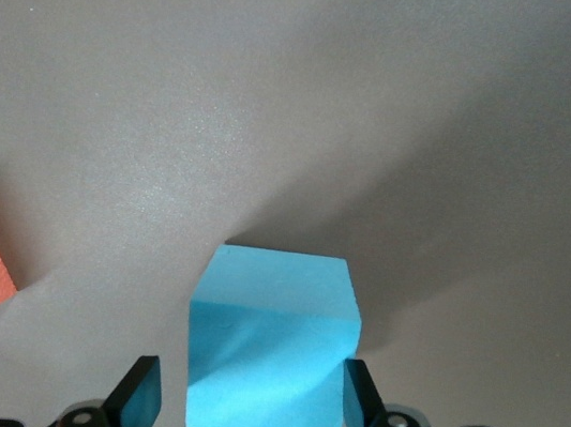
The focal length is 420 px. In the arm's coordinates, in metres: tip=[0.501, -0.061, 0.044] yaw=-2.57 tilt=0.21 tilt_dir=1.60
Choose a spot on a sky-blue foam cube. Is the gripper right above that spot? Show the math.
Sky-blue foam cube: pixel (272, 345)
Going straight down, the gripper lands at: (251, 388)
Offset right in the image ≈ 0.010 m
Offset up in the image ≈ 0.025 m
Image right, in the arm's axes = (cos(yaw), sin(yaw)) = (cos(-2.57), sin(-2.57)) = (-0.841, -0.541)
Image up, in the arm's axes = (-sin(yaw), cos(yaw)) = (0.541, -0.841)
Move = offset right × image right + offset up × image up = 0.010 × (-0.841, -0.541) + 0.025 × (0.541, -0.841) = (0.005, -0.026) m
New position = tip + move = (0.501, -0.061) + (0.005, -0.026) = (0.506, -0.087) m
Length of the move = √(0.005² + (-0.026)²) = 0.026 m
Lined up (within 0.02 m)? 0.026 ≥ 0.02, so no
